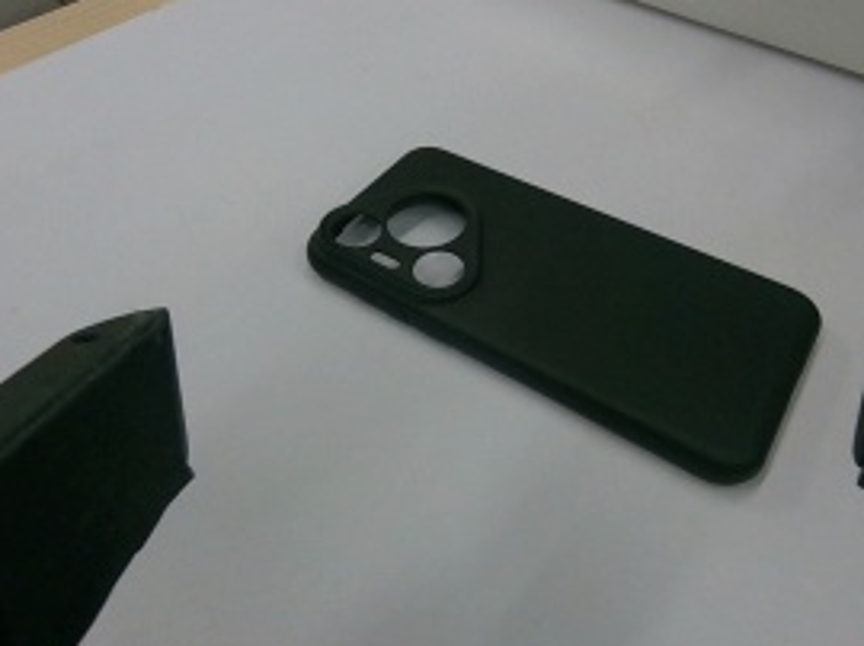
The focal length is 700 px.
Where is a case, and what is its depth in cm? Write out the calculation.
Position in the image: (568, 308)
Opposite edges: (365, 192), (788, 404)
Apparent span = sqrt((788 - 365)^2 + (404 - 192)^2) = 473 px
True span: about 16.5 cm
Distance = focal length * true span / apparent span = 700 * 16.5 / 473 = 24.4 cm
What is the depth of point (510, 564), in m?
0.18
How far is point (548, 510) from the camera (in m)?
0.19
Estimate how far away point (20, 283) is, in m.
0.25
